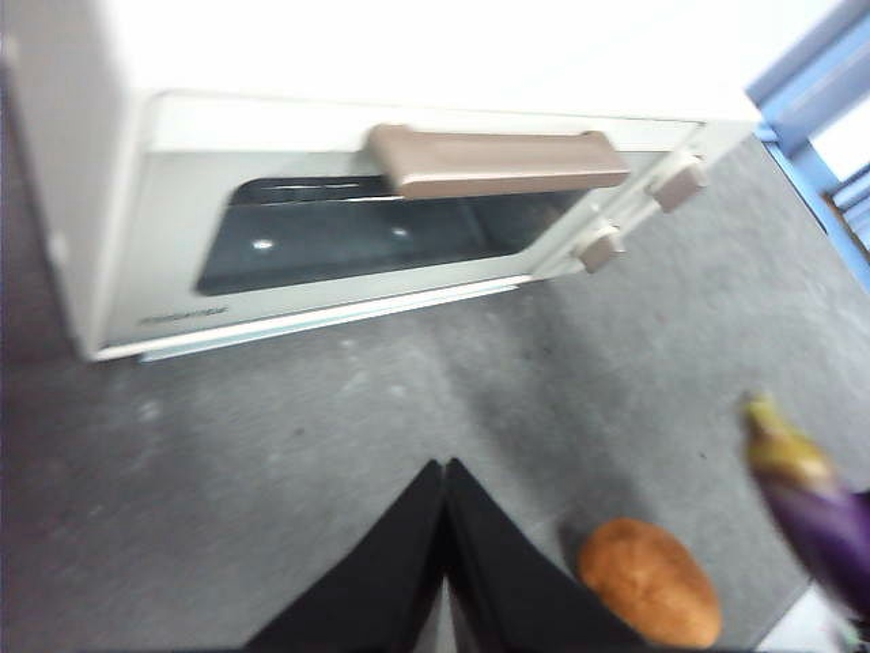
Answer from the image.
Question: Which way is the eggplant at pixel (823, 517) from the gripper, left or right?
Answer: To reach the eggplant at pixel (823, 517), the hand has to go right.

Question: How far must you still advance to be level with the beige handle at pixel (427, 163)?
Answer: Depth-wise, along the approach, the beige handle at pixel (427, 163) lies in front of the fingers by 124 mm.

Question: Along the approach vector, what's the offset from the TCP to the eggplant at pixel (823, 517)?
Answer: Looking down the gripper's axis, the fingertips are behind the eggplant at pixel (823, 517) by 114 mm.

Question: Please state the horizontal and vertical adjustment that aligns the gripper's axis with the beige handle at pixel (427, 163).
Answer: The sideways and vertical offset from the gripper's axis to the beige handle at pixel (427, 163) is 7 mm to the left and 48 mm up.

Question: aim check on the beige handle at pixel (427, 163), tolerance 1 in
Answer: No.

